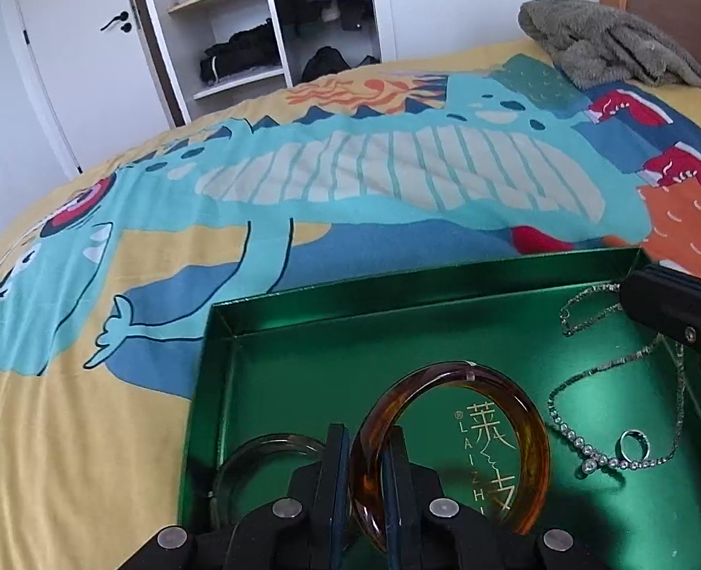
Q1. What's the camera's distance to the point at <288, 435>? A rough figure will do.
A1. 17 cm.

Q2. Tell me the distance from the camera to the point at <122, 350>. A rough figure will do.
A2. 25 cm.

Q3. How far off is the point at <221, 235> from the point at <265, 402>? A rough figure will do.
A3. 19 cm.

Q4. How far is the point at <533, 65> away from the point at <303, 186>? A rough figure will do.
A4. 58 cm.

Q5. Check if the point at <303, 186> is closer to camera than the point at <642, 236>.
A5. No.

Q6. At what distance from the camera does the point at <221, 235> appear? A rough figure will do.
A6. 34 cm.

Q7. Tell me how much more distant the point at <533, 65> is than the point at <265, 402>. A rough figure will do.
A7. 38 cm.

